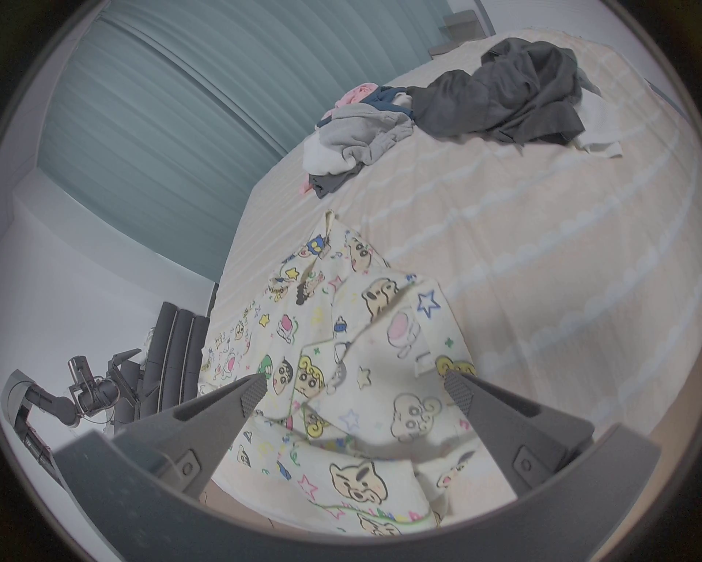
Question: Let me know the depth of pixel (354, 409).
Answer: 170mm

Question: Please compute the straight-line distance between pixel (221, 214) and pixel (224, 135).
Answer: 702mm

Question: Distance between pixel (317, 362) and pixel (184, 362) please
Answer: 1926mm

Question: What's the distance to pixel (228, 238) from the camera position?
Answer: 1665mm

